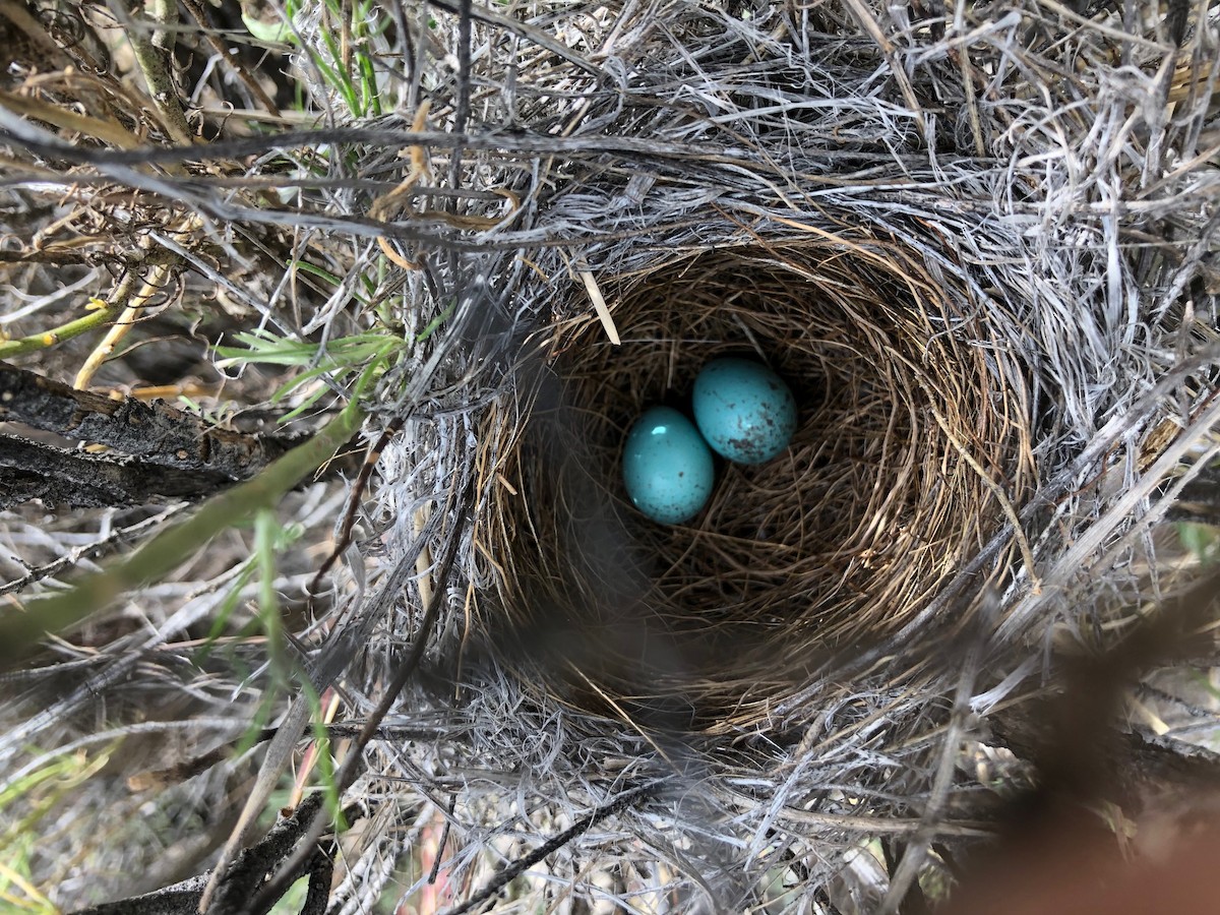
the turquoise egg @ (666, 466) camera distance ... 18 cm
